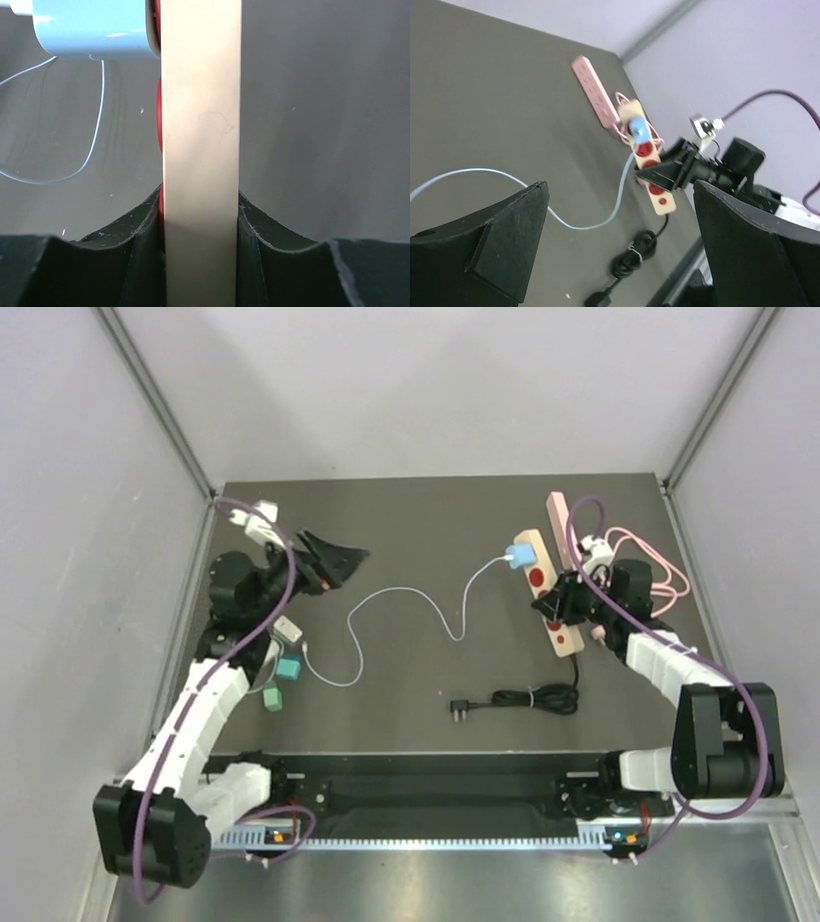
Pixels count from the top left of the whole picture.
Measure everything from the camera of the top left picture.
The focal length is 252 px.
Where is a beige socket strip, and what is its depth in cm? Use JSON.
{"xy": [200, 115], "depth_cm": 9.0}
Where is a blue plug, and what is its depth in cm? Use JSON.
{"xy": [90, 28], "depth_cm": 8.9}
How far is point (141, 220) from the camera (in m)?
0.091
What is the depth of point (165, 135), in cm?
9.1
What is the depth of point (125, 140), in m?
0.304
